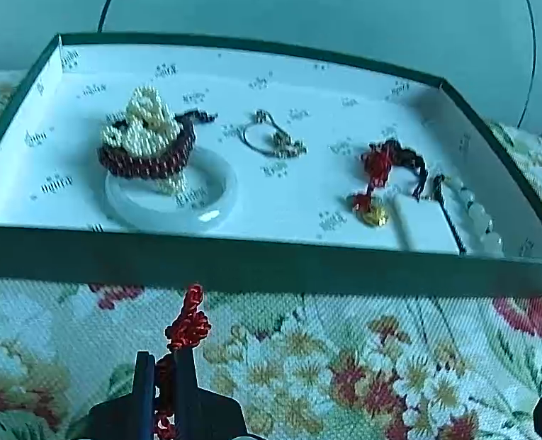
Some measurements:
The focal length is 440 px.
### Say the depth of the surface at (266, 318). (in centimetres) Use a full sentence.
Relative to the camera, the surface at (266, 318) sits at a depth of 18.8 cm.

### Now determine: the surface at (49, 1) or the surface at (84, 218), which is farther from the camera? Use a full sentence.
As for the surface at (49, 1) and the surface at (84, 218), the farther away is the surface at (49, 1).

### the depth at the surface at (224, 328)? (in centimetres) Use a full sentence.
The distance between the lens and the surface at (224, 328) is 17.9 cm.

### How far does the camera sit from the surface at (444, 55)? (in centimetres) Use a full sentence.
Looking through the camera, the surface at (444, 55) is about 41.6 cm away.

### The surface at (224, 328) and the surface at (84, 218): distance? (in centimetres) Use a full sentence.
Measured point to point, the surface at (224, 328) and the surface at (84, 218) are 9.0 cm apart.

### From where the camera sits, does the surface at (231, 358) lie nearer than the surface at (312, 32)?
yes

